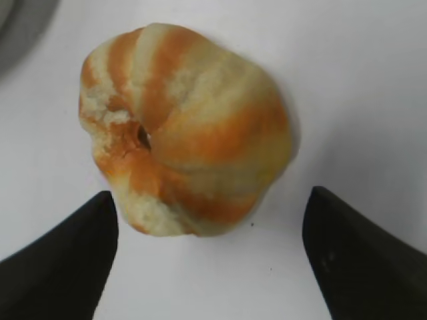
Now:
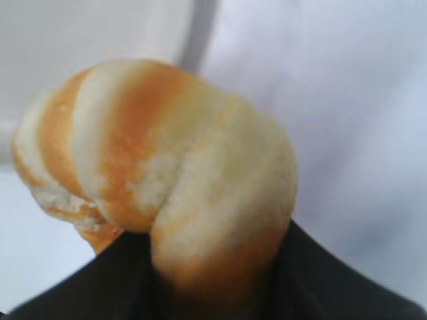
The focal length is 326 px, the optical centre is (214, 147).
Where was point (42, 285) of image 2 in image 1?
out of view
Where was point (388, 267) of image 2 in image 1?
[317, 82]
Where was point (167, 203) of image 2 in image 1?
moved
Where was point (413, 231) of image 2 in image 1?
[330, 19]
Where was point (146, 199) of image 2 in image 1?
moved
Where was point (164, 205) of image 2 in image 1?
moved
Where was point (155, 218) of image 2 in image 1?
moved
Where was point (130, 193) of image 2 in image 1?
moved
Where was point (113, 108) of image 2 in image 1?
moved
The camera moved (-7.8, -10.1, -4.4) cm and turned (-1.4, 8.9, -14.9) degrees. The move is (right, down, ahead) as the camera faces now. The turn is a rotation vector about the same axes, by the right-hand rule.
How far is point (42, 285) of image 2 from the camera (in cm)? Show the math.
Same point in image 1: out of view, so can't triangulate
Depth by eye ≈ 23.6 cm
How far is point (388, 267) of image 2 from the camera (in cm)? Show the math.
Same point in image 1: (317, 82)
Lens distortion: small
With the camera's turn undone = (317, 82) rotated by (1.4, -8.9, 14.9) degrees = (278, 98)
Shift in y = 98 - 267 = -169 px
Pixels from centre = 98 - 147 = -49 px
Depth = (focal length · move down - pixels from centre · move ahead) / shift = (326 · (-10.1) - (-49) · (-4.4)) / (-169) = (-3292.6 - 215.6) / (-169) = -3508.2 / (-169) = 20.8 cm
